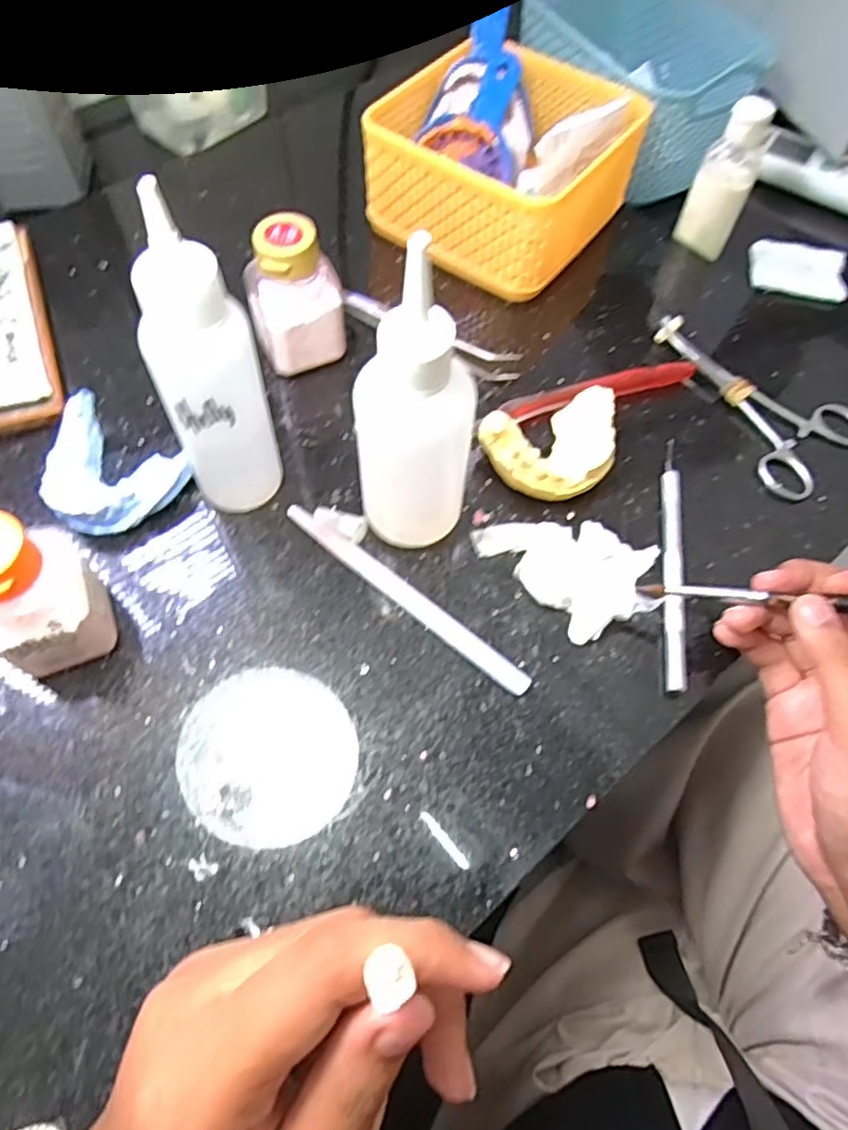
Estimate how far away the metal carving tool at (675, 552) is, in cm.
31.3
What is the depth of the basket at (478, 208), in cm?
40.8
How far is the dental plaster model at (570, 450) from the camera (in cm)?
32.6
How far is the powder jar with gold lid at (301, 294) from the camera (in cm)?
33.4
